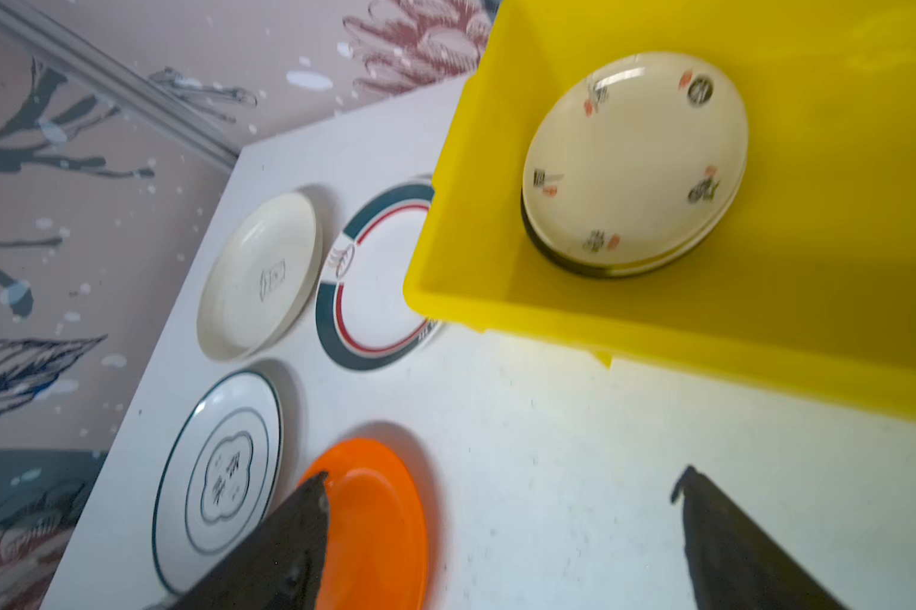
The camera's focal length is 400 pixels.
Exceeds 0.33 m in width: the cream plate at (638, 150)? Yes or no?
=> no
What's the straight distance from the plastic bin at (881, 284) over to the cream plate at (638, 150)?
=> roughly 0.155 m
